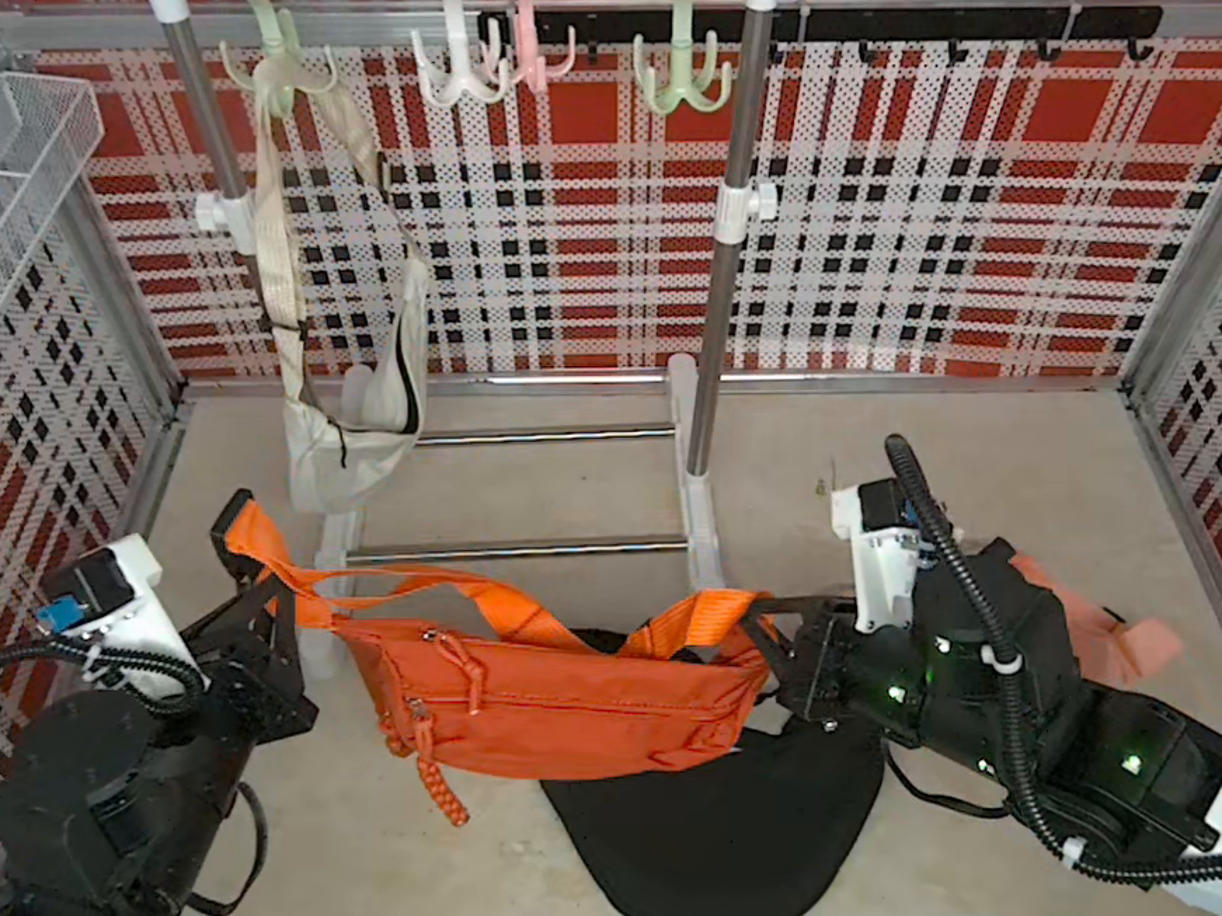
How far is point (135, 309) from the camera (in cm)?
115.9
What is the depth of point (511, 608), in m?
0.724
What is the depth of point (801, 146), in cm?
104.7
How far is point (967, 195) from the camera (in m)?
1.092
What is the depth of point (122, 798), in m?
0.439
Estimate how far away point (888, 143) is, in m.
1.045
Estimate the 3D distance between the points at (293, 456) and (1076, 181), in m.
0.833
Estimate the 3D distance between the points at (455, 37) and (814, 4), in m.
0.349
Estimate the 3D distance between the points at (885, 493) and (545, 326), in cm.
69.8
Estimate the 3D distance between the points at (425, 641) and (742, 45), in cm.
46.1
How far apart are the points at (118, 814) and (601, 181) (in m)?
0.811
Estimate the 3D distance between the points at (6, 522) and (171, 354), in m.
0.335
